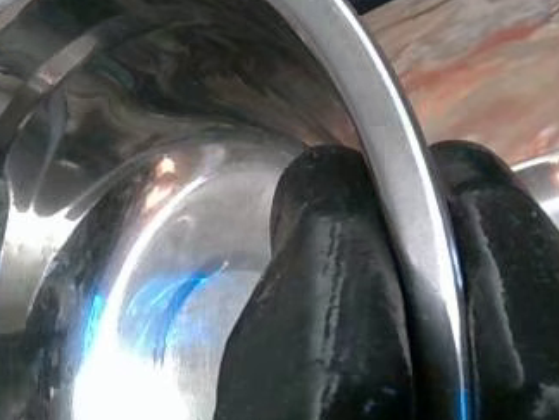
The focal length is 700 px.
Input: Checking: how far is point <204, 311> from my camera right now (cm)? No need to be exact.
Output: about 15 centimeters
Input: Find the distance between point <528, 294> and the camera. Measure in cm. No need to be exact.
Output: about 6 centimeters
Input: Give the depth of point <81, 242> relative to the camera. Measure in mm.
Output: about 165 millimeters
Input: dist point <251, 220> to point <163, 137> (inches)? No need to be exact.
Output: about 1 inch
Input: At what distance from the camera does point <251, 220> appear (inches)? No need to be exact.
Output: about 6 inches
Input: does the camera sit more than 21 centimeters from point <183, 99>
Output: no
